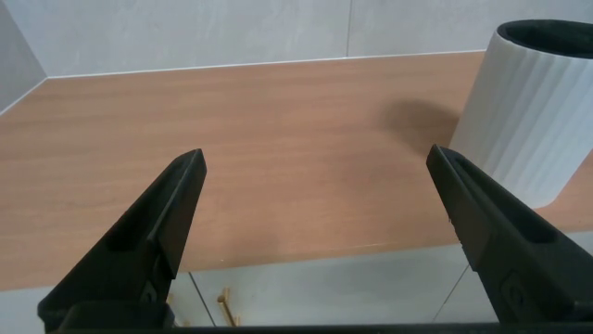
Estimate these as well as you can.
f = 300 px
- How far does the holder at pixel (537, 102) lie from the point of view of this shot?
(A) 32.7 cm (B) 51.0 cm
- (A)
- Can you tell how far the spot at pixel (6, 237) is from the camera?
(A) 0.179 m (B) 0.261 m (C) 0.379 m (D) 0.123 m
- (C)
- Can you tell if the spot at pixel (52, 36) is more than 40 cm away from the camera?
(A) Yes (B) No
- (A)
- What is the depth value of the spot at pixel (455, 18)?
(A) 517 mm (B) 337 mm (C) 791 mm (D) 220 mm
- (C)
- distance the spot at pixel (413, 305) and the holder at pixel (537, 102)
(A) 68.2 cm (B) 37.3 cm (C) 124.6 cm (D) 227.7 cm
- (B)
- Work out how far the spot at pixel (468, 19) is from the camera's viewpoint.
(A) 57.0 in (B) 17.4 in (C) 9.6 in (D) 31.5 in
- (D)
